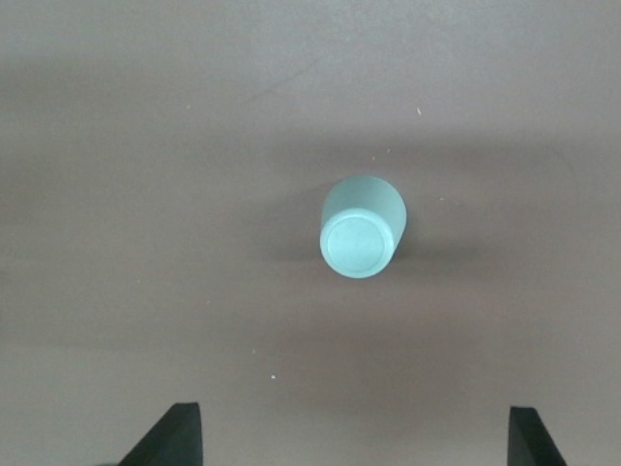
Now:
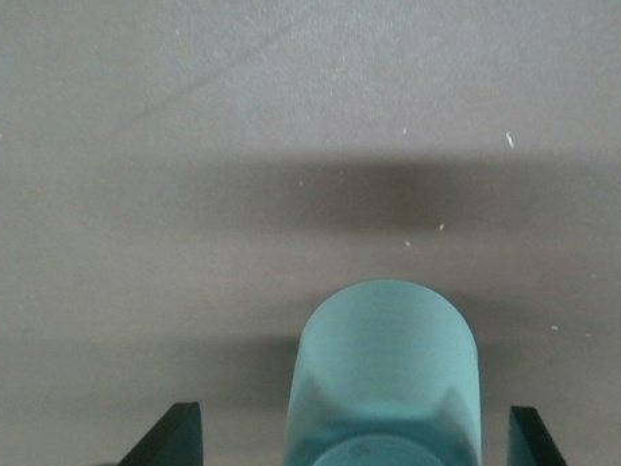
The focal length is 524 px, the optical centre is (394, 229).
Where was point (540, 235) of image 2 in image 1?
[432, 154]
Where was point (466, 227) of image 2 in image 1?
[399, 150]
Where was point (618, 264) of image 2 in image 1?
[469, 167]
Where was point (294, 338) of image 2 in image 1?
[320, 202]
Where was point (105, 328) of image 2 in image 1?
[232, 198]
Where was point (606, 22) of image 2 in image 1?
[459, 57]
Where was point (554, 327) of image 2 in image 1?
[440, 197]
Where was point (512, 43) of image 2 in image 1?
[417, 67]
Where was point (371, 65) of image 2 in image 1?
[355, 76]
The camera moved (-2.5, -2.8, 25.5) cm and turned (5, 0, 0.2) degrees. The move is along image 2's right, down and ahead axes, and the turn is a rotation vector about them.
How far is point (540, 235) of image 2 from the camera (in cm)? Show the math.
In image 1: (432, 154)
Lens distortion: small
With the camera's turn undone = (432, 154) rotated by (-5, 0, -0.2) degrees = (431, 200)
Shift in x = 431 − 540 = -109 px
Pixels from centre = 431 − 394 = 37 px
Depth = (focal length × move right − pixels from centre × move ahead) / shift = (524 × (-2.5) − 37 × 25.5) / (-109) = (-1310 − 943.5) / (-109) = -2253.5 / (-109) = 20.7 cm
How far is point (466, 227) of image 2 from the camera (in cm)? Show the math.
In image 1: (399, 150)
Lens distortion: small
With the camera's turn undone = (399, 150) rotated by (-5, 0, -0.2) degrees = (399, 196)
Shift in x = 399 − 466 = -67 px
Pixels from centre = 399 − 394 = 5 px
Depth = (focal length × move right − pixels from centre × move ahead) / shift = (524 × (-2.5) − 5 × 25.5) / (-67) = (-1310 − 127.5) / (-67) = -1437.5 / (-67) = 21.5 cm
